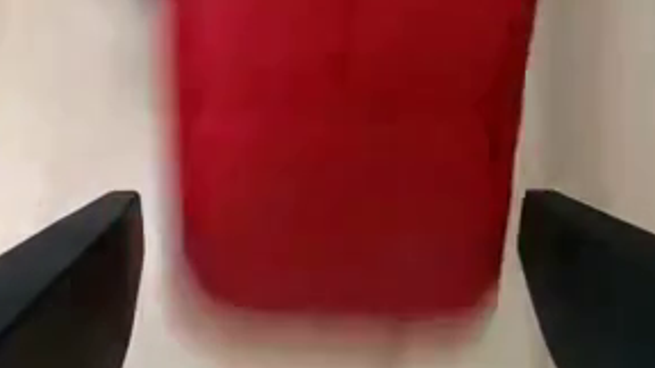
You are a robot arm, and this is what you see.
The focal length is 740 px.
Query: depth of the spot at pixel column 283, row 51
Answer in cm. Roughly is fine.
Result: Approximately 9 cm.
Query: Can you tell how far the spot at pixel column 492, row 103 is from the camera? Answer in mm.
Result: It's roughly 93 mm from the lens.
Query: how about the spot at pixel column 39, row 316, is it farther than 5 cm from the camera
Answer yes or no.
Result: yes
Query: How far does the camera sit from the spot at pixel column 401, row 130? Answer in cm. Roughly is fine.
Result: It's about 9 cm away.
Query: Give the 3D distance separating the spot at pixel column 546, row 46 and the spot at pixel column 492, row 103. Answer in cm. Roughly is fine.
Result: About 17 cm, straight-line.
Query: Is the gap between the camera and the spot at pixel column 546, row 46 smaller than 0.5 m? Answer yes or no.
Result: yes
